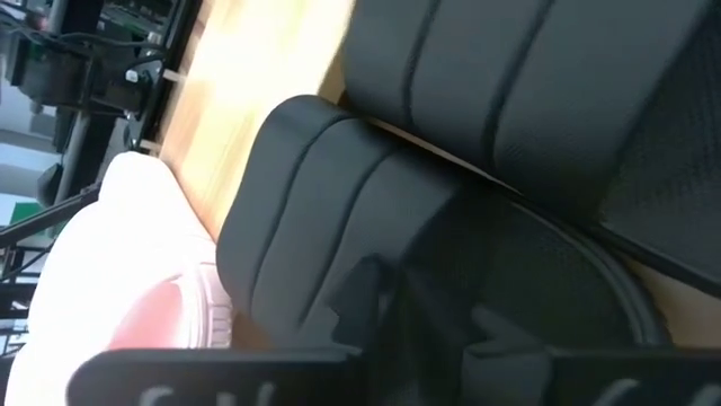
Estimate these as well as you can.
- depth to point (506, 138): 7.9cm
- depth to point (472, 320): 6.7cm
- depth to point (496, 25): 7.5cm
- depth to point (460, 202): 9.2cm
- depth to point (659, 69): 6.2cm
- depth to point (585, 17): 6.8cm
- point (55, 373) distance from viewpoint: 18.3cm
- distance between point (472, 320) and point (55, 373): 21.9cm
